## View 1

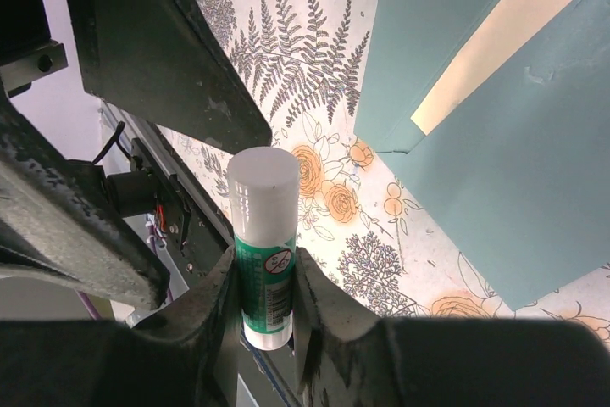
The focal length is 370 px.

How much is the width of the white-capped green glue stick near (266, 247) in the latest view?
0.018m
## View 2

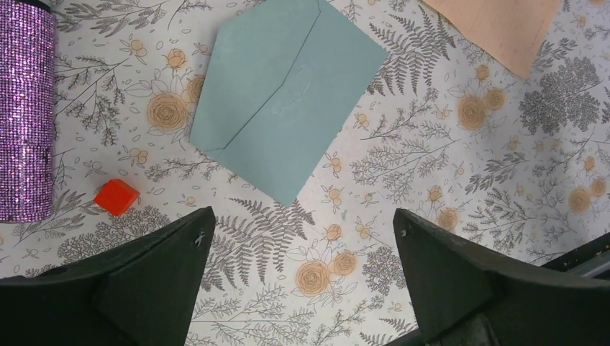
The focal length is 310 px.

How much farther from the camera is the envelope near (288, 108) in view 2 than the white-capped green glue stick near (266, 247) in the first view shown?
0.237m
